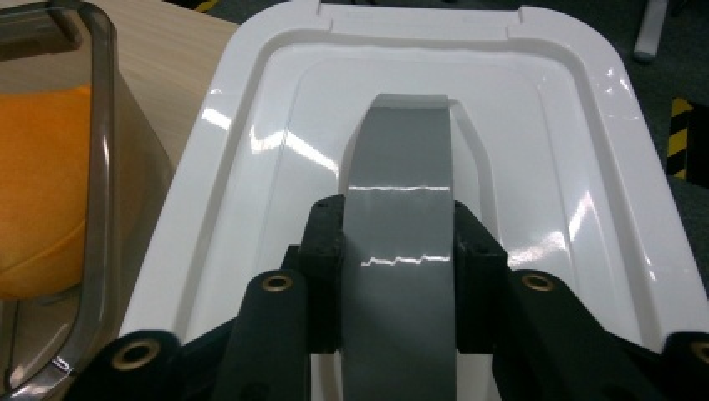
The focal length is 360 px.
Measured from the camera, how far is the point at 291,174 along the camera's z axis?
5.53 inches

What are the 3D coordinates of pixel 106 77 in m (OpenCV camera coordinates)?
(-0.133, -0.066, 0.194)

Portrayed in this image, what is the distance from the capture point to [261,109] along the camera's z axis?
163mm

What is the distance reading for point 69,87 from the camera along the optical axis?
9.92 inches

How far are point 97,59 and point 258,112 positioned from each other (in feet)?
0.372

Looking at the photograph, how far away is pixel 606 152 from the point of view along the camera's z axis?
0.124m

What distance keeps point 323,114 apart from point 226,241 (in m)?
0.070

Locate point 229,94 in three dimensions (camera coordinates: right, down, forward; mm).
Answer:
(-54, -47, 160)

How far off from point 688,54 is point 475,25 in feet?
5.746

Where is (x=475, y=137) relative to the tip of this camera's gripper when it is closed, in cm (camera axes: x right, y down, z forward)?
(4.0, -3.2, 3.4)

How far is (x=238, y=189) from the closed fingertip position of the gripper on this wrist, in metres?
0.059

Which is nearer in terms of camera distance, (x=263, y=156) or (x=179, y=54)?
(x=263, y=156)

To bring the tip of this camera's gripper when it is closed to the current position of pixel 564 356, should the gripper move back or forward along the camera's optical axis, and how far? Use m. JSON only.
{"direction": "back", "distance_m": 0.063}

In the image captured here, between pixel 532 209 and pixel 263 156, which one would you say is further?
pixel 263 156

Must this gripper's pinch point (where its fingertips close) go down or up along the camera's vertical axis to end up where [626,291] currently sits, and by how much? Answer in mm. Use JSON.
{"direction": "down", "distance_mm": 18}

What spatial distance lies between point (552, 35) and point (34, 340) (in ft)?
1.186

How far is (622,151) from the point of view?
0.393ft

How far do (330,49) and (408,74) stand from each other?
0.041 m

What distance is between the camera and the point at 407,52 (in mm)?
168

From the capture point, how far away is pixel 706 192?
3.497 ft

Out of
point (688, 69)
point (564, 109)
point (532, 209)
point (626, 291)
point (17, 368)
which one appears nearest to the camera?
point (626, 291)

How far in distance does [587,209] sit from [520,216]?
0.021 metres

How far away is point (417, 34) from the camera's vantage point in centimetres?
16.7

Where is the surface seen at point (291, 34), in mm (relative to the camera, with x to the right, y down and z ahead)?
(-30, -80, 174)

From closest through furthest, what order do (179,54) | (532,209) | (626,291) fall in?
1. (626,291)
2. (532,209)
3. (179,54)

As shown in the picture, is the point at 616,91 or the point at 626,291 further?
the point at 616,91

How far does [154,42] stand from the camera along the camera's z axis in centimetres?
40.0
